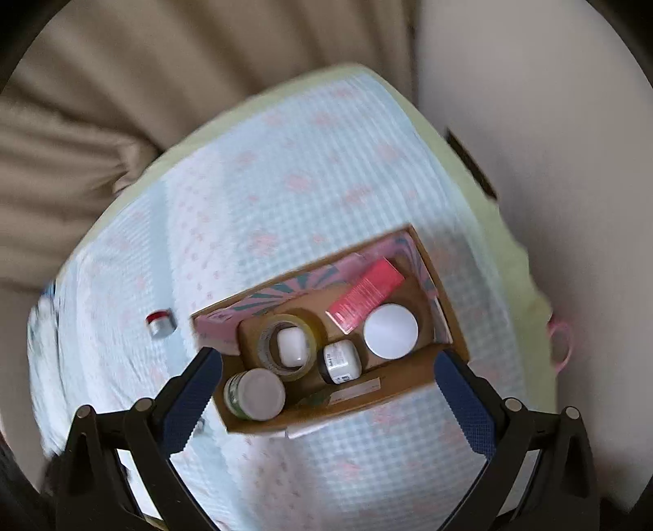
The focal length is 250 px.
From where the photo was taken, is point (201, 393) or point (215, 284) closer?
point (201, 393)

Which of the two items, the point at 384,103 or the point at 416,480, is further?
the point at 384,103

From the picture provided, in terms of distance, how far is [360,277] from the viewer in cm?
35.3

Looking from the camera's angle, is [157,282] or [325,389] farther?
[157,282]

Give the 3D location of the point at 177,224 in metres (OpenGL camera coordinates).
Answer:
(-0.329, 0.116, -0.473)

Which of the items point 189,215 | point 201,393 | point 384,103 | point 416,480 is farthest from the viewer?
point 189,215

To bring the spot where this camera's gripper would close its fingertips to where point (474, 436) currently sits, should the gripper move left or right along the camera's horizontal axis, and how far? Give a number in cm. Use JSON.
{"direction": "right", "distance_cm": 5.1}

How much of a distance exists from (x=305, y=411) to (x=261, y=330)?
0.136m

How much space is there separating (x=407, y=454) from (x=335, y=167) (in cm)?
47.9

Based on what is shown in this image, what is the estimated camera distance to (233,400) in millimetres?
270

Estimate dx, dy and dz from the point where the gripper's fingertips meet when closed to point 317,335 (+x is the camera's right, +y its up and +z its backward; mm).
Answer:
(-15, -45, -218)

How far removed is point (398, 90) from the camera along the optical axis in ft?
1.930

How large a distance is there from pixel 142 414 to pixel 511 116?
65.0cm

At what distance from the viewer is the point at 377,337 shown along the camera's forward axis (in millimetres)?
304

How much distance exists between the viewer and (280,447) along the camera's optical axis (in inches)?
13.50

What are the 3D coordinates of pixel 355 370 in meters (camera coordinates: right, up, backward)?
(0.035, -0.119, -0.302)

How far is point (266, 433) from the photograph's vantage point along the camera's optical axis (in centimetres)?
25.6

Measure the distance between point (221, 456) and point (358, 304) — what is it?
1.305 ft

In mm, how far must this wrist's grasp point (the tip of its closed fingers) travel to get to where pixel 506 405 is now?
91

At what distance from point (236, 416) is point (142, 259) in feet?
1.454

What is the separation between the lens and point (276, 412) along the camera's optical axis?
28.6cm

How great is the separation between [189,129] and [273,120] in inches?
13.01

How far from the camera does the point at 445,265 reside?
33.6 centimetres

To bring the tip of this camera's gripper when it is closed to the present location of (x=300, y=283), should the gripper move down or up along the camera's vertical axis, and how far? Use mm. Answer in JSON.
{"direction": "up", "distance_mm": 28}

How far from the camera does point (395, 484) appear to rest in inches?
11.11

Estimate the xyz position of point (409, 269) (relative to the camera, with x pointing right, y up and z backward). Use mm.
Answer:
(116, 11, -339)

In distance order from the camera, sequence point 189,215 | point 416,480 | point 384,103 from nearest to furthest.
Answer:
point 416,480, point 384,103, point 189,215
